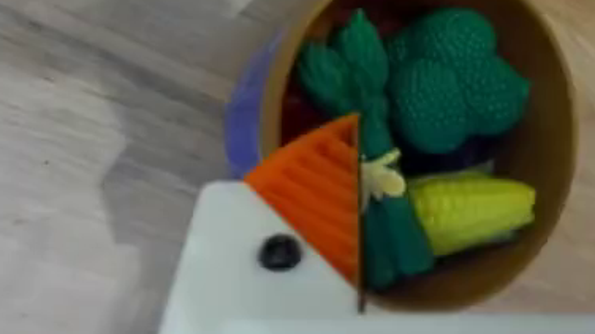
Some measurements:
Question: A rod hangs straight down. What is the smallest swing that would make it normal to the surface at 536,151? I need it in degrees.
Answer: 83 deg

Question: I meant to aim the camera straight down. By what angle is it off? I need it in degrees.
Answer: 22 deg

